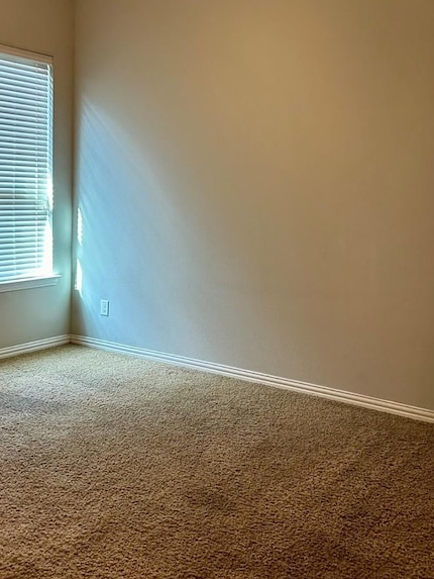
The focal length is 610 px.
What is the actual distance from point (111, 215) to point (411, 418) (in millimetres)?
2613

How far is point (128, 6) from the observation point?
14.6 ft

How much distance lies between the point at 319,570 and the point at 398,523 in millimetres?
489

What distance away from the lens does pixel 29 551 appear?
2.28m

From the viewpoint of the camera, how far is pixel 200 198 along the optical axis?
14.1ft

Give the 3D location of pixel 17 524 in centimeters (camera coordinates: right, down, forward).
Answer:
(-78, 92, 244)

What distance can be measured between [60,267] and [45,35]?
1801mm

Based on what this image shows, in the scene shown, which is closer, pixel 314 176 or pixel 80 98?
pixel 314 176

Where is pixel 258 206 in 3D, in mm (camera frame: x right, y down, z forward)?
(279, -554, 4077)

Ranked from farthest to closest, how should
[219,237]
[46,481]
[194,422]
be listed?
[219,237]
[194,422]
[46,481]

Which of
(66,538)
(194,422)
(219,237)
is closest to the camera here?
(66,538)

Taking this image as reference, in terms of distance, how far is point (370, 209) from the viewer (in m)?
3.68

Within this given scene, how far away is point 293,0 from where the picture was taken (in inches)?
148

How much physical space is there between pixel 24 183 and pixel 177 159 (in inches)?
47.7

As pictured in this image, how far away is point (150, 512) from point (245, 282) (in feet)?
6.41

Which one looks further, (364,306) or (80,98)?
(80,98)

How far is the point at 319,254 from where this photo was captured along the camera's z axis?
389cm

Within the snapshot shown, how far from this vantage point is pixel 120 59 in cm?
456

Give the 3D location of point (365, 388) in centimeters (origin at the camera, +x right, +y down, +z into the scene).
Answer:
(92, 61, 385)

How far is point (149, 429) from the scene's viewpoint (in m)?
3.41

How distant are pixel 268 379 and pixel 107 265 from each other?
62.9 inches

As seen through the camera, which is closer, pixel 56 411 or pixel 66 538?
pixel 66 538

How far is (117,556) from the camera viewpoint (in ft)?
7.45
